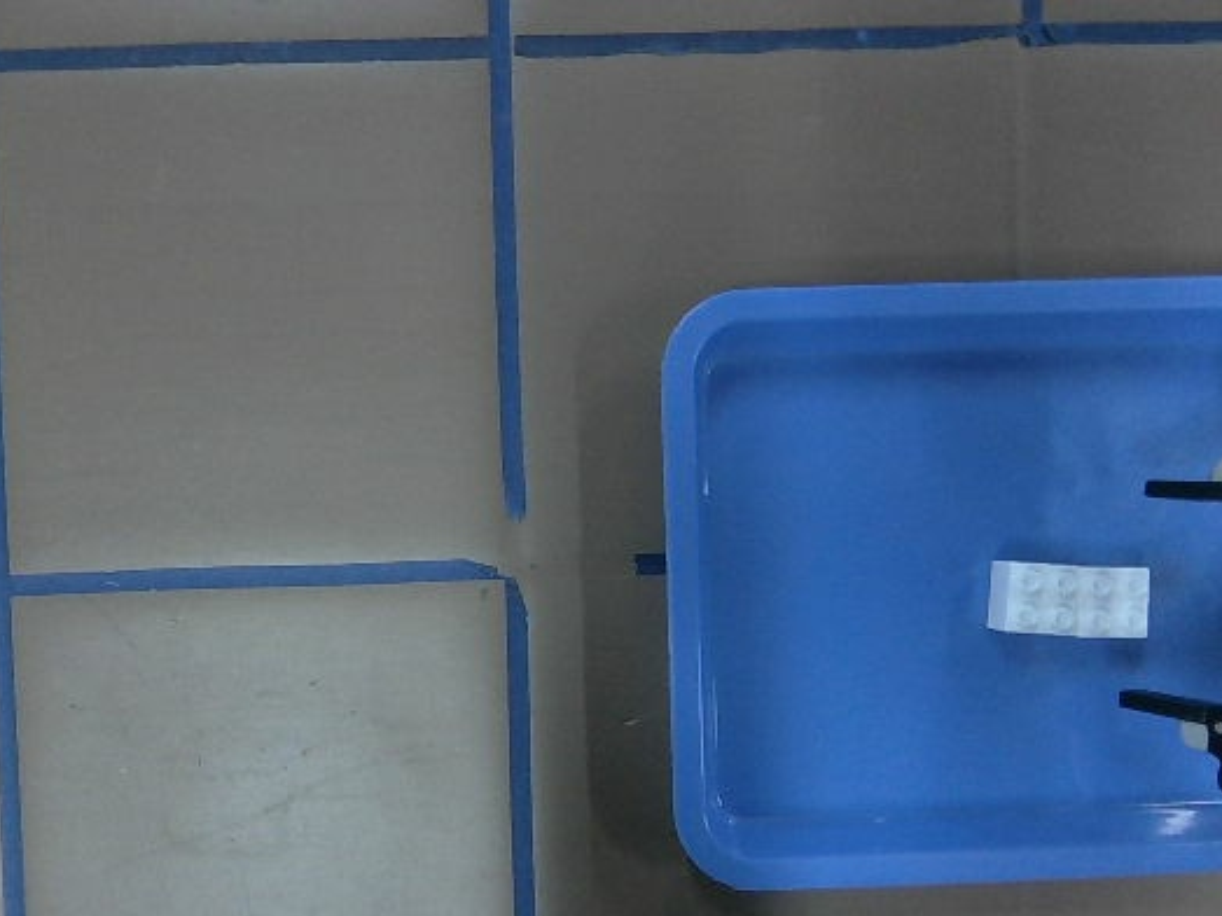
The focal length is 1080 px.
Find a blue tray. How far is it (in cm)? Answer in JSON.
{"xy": [872, 442], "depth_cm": 50.5}
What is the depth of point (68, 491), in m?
0.50
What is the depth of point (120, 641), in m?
0.51
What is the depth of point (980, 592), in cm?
50.8
